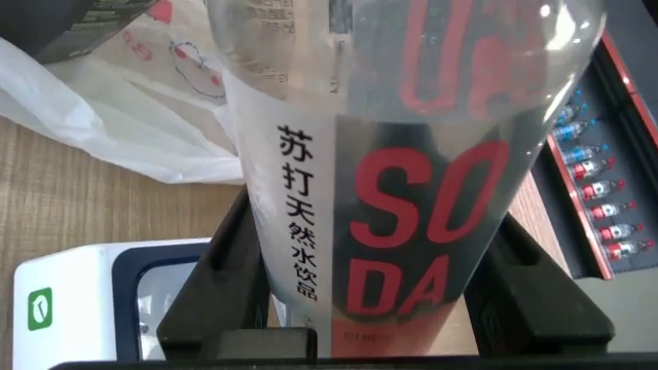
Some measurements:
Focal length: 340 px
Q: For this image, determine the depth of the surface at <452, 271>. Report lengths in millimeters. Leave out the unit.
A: 73
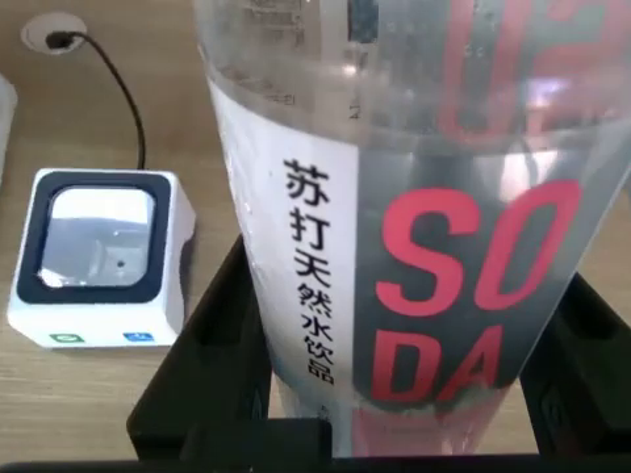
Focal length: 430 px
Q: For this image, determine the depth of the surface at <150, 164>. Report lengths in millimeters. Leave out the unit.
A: 414
